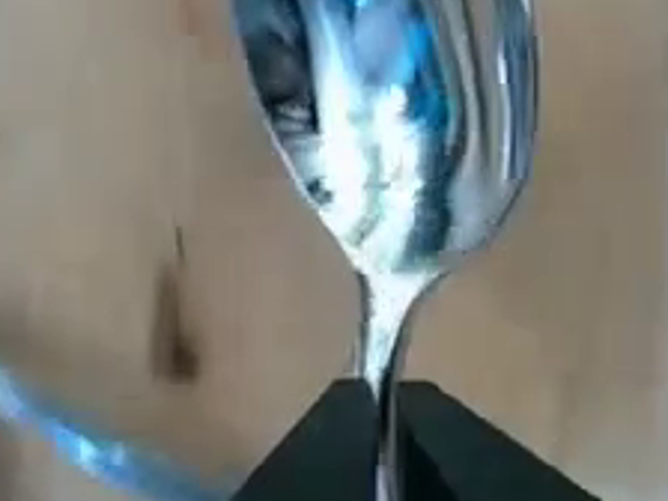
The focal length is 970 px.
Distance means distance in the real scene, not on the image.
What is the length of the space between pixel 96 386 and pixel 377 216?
0.063 metres

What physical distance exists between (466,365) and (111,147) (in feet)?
0.205

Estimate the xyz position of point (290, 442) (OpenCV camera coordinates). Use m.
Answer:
(-0.004, 0.017, 0.085)

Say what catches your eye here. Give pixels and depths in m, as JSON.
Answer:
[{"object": "shiny spoon", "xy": [368, 1], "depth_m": 0.104}]

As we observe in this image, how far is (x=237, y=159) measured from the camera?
0.475 feet

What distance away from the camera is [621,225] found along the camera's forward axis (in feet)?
0.466

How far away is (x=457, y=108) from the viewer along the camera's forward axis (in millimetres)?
106

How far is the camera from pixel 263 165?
14.5cm

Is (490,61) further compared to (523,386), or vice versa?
(523,386)

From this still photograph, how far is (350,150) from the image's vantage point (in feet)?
0.348

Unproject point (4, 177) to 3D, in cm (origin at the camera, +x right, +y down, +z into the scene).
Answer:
(-5.1, -1.1, 14.6)

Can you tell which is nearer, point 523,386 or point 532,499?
point 532,499

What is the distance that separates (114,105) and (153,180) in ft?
0.042

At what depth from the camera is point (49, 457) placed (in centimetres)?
14.8

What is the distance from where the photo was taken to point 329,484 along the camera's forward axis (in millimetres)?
76

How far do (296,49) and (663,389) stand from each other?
0.077 metres

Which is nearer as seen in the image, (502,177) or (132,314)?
(502,177)

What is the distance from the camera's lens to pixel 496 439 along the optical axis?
0.283 feet
